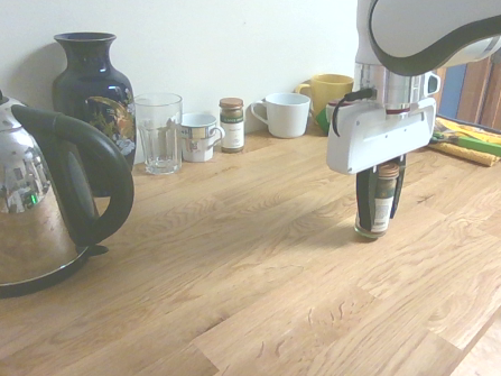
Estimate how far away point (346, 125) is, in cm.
50.9
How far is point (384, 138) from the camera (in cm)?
56.0
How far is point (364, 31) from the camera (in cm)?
52.3
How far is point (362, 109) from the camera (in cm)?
51.5
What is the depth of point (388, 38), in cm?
40.3
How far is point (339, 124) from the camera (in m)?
0.512
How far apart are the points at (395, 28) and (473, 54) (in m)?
0.104
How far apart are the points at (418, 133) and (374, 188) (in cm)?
10.5
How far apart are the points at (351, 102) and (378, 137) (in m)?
0.062
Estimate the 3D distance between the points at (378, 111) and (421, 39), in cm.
15.5
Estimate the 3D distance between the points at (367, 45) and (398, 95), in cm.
7.2
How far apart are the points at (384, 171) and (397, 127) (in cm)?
7.9
